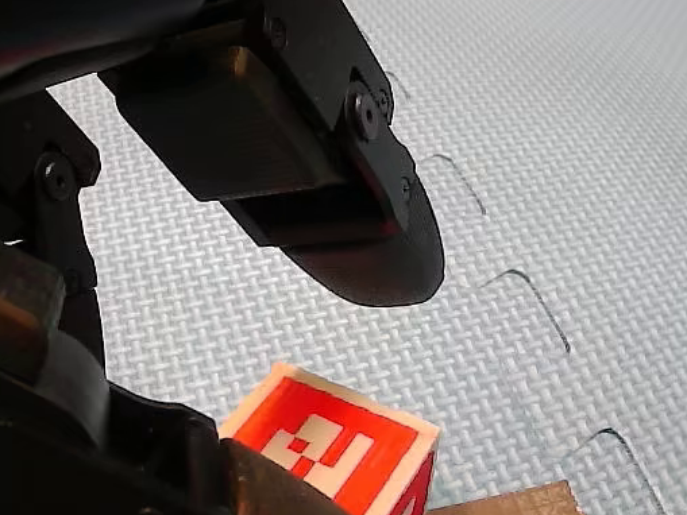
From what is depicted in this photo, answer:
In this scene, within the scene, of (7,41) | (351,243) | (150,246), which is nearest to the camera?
(7,41)

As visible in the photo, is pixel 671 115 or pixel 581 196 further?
pixel 671 115

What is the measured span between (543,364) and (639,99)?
0.516 ft

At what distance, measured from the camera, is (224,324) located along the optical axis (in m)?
0.218

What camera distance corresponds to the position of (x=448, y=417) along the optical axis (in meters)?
0.198

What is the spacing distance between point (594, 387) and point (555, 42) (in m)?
0.198

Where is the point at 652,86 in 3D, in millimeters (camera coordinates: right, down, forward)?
(123, -69, 334)

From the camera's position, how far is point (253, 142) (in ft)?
0.377

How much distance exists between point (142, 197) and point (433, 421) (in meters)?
0.113

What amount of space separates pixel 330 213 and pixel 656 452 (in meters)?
0.104

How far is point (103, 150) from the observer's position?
279 millimetres

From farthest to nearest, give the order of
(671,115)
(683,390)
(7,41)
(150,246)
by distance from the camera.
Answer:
(671,115) → (150,246) → (683,390) → (7,41)

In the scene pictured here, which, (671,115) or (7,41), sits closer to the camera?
(7,41)

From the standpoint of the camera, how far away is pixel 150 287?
8.97 inches

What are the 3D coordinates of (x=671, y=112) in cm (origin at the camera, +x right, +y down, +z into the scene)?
(12.5, -5.6, 31.9)

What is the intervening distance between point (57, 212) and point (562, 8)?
12.44 inches

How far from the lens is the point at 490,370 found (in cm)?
21.0

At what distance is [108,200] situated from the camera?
25.8 centimetres

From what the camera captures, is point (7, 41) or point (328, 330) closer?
point (7, 41)

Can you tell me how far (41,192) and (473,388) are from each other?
0.113m

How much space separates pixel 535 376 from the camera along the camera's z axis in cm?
20.8

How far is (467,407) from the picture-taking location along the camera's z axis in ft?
0.658

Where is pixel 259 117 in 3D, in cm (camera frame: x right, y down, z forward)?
(-1.0, -1.7, 11.0)
